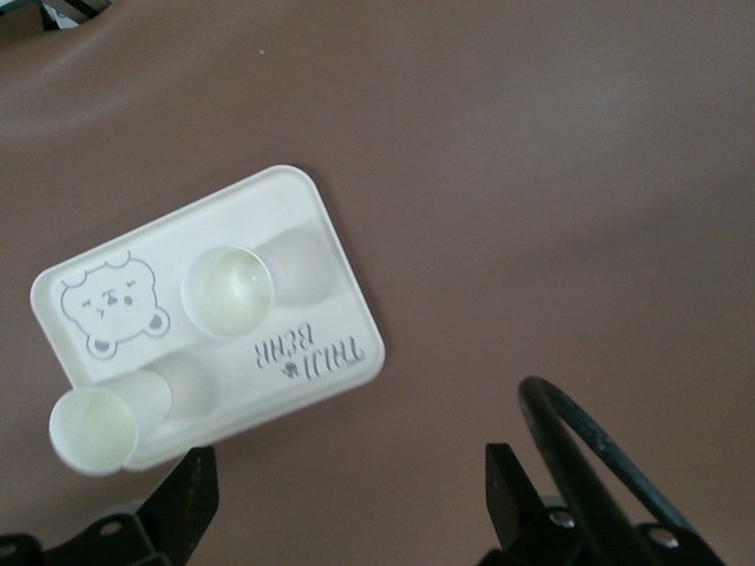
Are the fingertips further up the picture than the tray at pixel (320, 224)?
No.
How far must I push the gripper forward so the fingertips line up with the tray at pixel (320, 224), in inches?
Around 10.9in.
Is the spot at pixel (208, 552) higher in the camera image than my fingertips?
No.
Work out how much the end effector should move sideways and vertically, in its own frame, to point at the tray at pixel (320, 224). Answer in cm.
Left: 4.3cm and up: 8.5cm.
